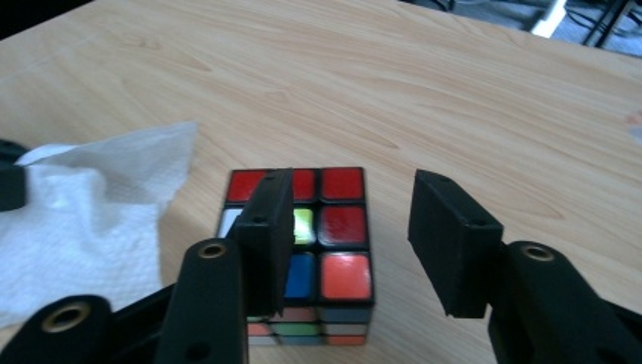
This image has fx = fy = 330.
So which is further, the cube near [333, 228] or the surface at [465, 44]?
The surface at [465, 44] is deeper.
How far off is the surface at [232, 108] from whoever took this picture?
Its depth is about 25.1 cm.
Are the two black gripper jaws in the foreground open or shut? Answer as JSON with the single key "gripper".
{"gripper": "open"}
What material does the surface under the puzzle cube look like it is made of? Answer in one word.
Wood
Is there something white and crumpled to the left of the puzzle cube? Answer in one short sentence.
Yes, a crumpled white tissue lies to the left of the cube.
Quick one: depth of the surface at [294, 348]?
The surface at [294, 348] sits about 14.5 cm away.
